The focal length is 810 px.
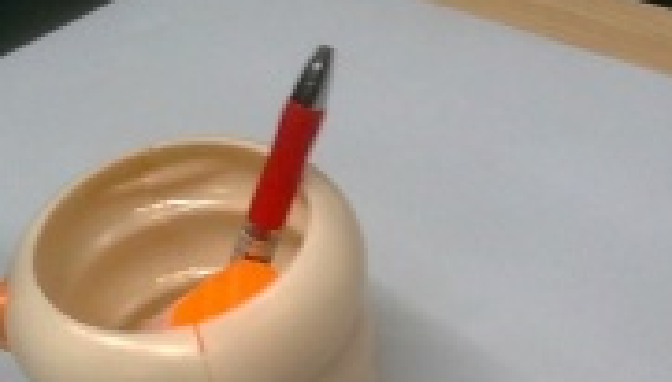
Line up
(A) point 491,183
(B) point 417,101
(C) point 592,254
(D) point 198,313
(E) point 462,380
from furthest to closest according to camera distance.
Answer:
(B) point 417,101, (A) point 491,183, (C) point 592,254, (E) point 462,380, (D) point 198,313

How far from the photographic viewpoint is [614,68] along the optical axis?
43.5 cm

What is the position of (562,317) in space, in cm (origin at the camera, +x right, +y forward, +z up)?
(8.4, 31.2, -4.7)

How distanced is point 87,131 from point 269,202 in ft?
0.811

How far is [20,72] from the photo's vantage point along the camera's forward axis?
1.643 feet

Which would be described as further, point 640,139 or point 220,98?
point 220,98

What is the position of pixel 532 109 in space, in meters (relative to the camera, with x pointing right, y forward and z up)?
(0.096, 0.413, 0.041)

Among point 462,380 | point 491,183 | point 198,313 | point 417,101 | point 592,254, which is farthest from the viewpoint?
point 417,101

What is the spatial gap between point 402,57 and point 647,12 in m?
0.162

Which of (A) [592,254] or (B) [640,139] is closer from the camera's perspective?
(A) [592,254]

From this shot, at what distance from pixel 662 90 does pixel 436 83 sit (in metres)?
0.110

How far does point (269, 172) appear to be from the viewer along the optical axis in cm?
22.4

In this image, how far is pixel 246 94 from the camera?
45.2 centimetres

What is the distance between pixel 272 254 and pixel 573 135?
0.210m

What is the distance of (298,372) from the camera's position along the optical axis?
0.204 m

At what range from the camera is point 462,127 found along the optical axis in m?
0.408

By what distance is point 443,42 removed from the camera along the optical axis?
1.550 ft

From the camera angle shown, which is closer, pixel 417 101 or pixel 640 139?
pixel 640 139

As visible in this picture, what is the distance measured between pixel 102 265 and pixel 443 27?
0.967 feet

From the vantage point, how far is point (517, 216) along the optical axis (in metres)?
0.355

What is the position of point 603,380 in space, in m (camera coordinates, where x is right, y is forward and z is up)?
(0.091, 0.289, -0.065)

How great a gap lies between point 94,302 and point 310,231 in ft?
0.270

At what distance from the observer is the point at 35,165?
42.0 cm
